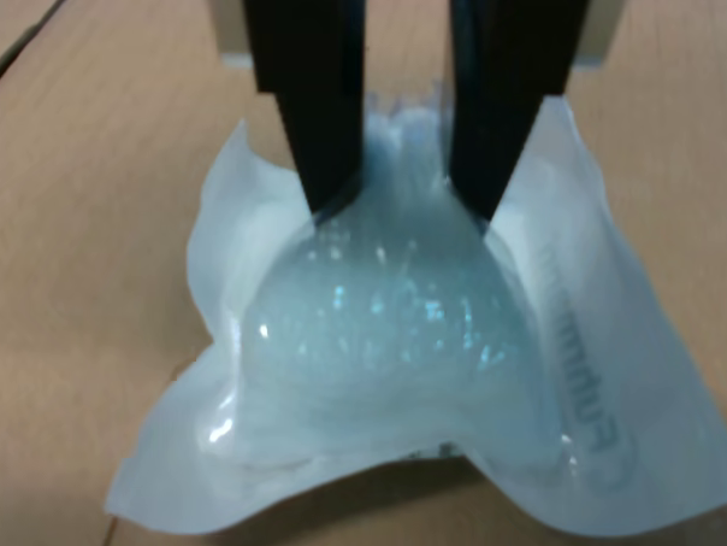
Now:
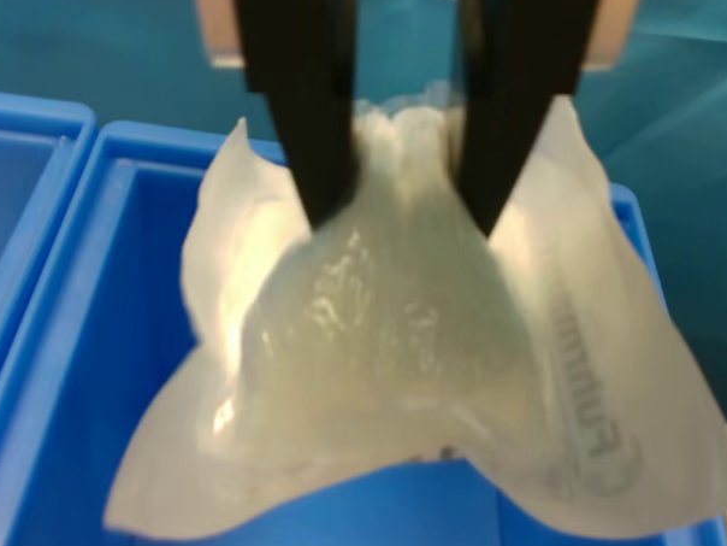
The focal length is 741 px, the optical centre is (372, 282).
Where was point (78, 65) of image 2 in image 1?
out of view
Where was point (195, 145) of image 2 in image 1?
out of view
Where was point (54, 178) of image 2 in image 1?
out of view
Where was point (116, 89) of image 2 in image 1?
out of view
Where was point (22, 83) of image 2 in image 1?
out of view
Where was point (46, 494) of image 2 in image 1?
out of view
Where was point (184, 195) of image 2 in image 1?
out of view
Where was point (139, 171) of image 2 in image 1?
out of view
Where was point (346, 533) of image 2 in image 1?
out of view
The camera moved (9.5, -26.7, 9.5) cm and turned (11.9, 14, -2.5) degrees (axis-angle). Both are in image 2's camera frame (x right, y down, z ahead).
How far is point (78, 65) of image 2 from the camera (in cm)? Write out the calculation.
Match in image 1: out of view, so can't triangulate
Depth ≈ 41.2 cm
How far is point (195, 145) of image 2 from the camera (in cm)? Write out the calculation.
Match in image 1: out of view, so can't triangulate
Depth ≈ 20.6 cm
